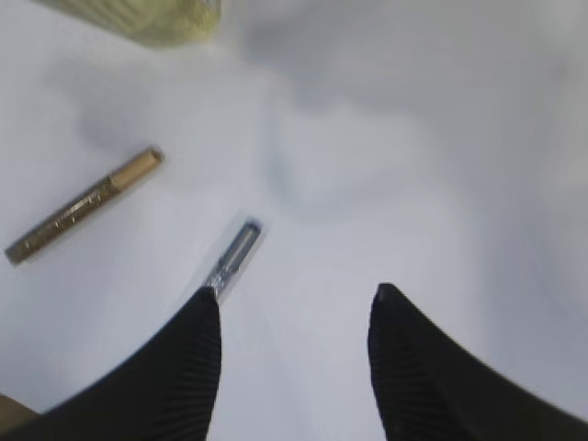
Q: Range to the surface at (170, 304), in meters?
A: ~0.305 m
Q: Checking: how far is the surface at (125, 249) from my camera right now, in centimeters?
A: ~30.5 cm
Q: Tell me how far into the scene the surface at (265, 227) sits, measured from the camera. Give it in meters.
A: ~0.289 m
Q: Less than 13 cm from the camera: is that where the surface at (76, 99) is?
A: No
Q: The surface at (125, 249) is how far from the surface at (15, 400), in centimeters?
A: ~14.9 cm
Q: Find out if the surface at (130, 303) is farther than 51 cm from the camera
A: No
